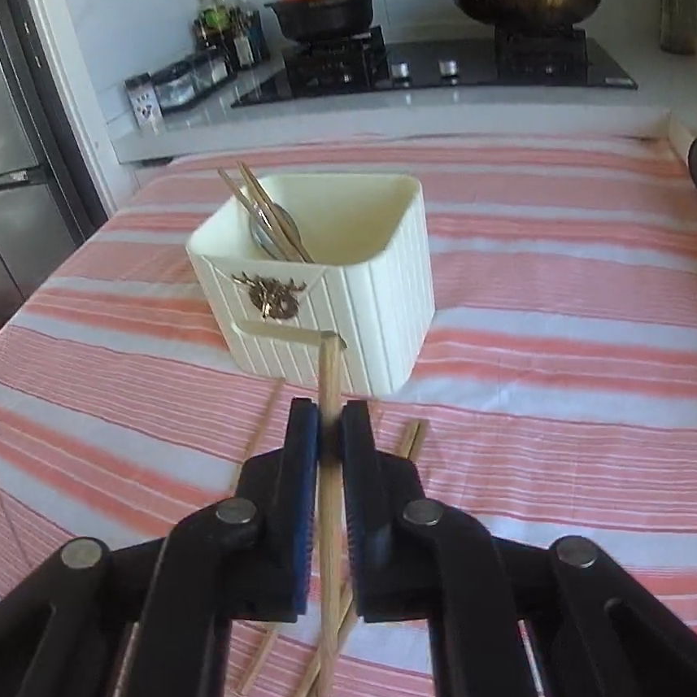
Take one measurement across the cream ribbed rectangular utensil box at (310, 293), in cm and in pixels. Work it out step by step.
Real size ≈ 18.0 cm
Edges: (308, 173), (313, 385)
Size in the image = √((313 − 308)² + (385 − 173)²) = 212 px
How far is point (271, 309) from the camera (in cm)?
35.2
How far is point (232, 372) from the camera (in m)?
0.431
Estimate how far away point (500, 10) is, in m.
0.758
